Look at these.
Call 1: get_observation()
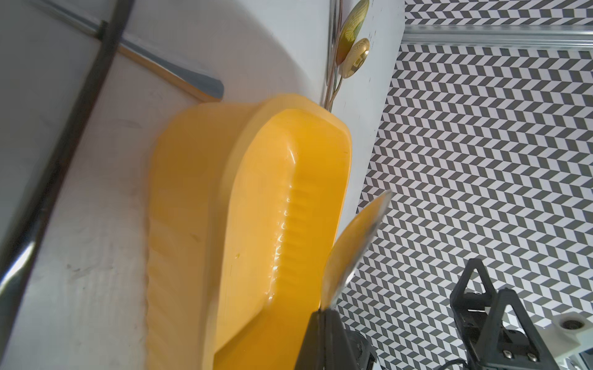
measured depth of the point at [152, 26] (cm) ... 10.1
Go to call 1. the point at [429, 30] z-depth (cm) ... 60.7
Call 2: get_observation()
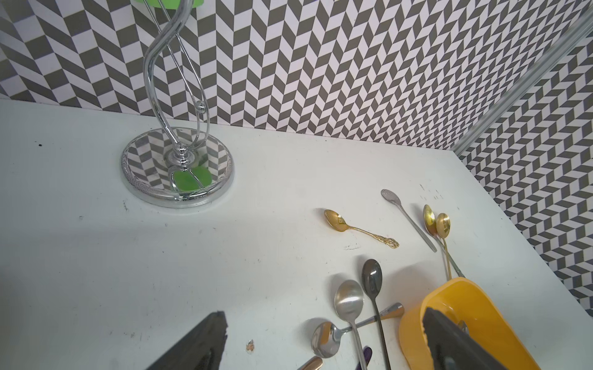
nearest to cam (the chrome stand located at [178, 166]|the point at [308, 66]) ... chrome stand located at [178, 166]
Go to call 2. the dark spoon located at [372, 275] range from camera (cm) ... 33.3
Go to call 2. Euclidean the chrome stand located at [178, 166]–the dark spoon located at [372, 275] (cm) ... 34.9
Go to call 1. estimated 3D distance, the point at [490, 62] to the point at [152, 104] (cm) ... 80.6
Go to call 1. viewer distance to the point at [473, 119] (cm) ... 59.7
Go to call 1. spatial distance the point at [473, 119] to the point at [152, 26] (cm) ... 73.9
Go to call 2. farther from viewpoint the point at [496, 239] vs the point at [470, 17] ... point at [496, 239]
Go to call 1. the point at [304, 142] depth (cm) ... 21.0
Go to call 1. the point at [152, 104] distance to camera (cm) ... 10.8
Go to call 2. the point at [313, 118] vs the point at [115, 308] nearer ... point at [115, 308]
